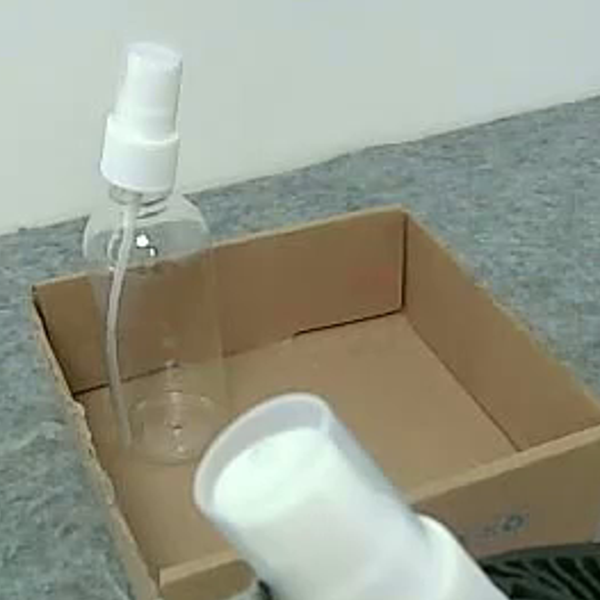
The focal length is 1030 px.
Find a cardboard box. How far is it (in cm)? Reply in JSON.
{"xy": [354, 311], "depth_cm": 45.1}
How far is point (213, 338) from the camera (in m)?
0.38
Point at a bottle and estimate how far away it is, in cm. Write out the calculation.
Location: (147, 238)
Endpoints: (88, 264), (209, 244)
Span in pixels = sqrt((209 - 88)**2 + (264 - 244)**2) = 123 px
Physical span ~ 4.1 cm
Depth = focal length * physical span / span in pixels = 1030 * 4.1 / 123 = 34.3 cm
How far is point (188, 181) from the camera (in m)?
0.54
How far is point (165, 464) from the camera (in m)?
0.39
